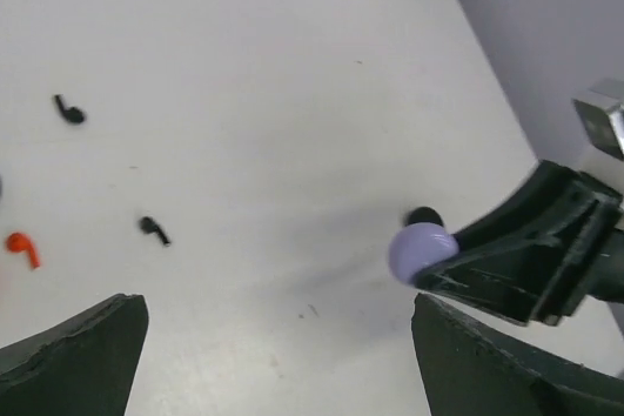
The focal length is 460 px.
Q: Forward distance along the gripper's axis, fingertips to the small orange-red stemmed earbud at (18, 242)? [inches] No need to be exact. Don't use digits.
A: six inches
Q: left shift needed to align gripper with the small orange-red stemmed earbud at (18, 242)? Yes or no?
A: yes
